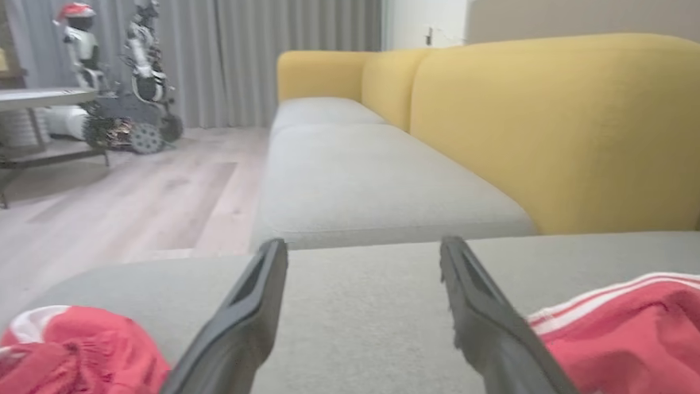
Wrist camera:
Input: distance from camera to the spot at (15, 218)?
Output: About 156.9 cm.
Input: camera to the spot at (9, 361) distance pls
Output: It's 28.0 cm away.
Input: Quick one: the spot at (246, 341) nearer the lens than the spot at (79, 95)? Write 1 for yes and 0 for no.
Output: 1
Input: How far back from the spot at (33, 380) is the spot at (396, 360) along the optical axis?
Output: The gap is 6.9 cm.
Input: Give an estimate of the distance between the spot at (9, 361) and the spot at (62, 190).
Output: That's roughly 198.9 cm.
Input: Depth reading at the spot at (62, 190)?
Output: Roughly 189.7 cm from the viewpoint.
